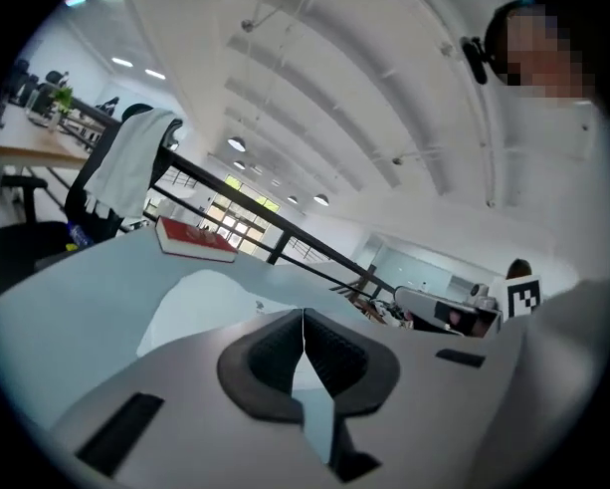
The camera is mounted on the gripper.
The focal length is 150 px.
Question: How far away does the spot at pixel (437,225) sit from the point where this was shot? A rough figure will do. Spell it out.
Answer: three hundred centimetres

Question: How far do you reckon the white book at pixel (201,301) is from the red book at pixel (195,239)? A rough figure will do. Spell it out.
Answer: twenty-three centimetres

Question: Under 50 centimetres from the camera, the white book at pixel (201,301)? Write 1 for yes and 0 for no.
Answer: 1

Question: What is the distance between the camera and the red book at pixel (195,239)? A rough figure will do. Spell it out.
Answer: forty-two centimetres

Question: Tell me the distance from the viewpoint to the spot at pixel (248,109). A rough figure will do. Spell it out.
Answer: three hundred fifty centimetres

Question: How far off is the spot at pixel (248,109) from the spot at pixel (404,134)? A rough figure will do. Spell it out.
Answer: four hundred forty-five centimetres

